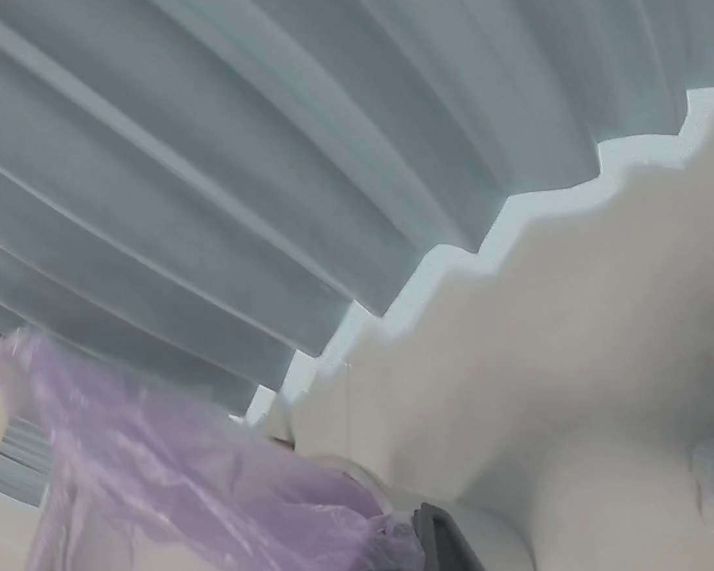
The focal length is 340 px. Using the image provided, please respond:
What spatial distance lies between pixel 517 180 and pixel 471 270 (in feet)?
0.587

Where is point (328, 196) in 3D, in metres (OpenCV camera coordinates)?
(-0.048, -0.144, 0.553)

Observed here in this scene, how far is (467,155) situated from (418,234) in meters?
0.167

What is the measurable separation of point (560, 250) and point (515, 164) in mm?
158

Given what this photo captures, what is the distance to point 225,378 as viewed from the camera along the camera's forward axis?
0.858 meters

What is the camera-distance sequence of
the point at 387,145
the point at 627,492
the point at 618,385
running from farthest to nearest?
the point at 387,145
the point at 618,385
the point at 627,492

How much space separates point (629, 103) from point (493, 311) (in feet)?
1.298

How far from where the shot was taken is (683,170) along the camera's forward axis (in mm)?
361

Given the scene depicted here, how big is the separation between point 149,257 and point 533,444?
65.9cm

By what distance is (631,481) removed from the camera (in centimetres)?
22.9

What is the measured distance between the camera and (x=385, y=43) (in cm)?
41.4

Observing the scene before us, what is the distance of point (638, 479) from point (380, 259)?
1.702 ft

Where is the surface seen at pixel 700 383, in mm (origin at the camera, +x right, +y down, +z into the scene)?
(353, 87, 224)

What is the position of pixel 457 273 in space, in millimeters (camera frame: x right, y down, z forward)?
(185, -25, 613)

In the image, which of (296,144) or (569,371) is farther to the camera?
(296,144)

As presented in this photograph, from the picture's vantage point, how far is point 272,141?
49.3cm

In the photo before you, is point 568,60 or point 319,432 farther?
point 319,432

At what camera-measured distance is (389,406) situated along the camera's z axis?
21.76 inches

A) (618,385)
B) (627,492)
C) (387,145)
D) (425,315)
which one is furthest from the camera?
(425,315)

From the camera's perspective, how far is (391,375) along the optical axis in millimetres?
594

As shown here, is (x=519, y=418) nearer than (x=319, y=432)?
Yes

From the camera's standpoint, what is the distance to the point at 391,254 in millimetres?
628

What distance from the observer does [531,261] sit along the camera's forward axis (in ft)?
1.624
